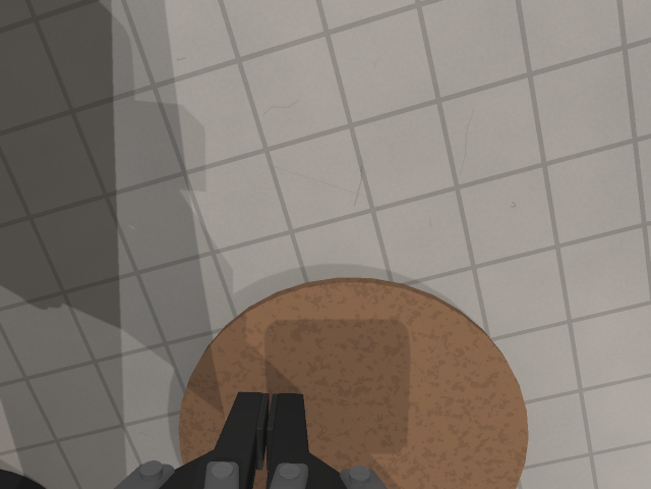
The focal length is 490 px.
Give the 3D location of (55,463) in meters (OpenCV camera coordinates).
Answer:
(-0.085, 0.069, 0.154)

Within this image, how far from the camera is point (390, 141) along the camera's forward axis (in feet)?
0.407

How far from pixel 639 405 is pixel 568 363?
0.085 feet

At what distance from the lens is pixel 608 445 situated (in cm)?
14.6

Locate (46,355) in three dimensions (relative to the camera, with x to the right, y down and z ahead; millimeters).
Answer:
(-82, 32, 144)

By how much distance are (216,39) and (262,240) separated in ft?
0.169

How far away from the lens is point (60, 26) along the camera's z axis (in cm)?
11.9

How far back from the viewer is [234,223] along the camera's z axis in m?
0.131

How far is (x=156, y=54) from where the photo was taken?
0.120 meters

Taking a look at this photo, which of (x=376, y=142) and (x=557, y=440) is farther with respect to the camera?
(x=557, y=440)

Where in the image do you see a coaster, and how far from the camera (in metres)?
[369,384], 0.138 metres

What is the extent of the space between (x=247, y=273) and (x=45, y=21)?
0.260ft

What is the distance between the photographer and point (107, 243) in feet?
0.439

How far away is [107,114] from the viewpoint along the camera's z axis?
12.4 centimetres

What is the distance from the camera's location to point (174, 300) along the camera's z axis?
138 millimetres

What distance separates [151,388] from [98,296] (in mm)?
32
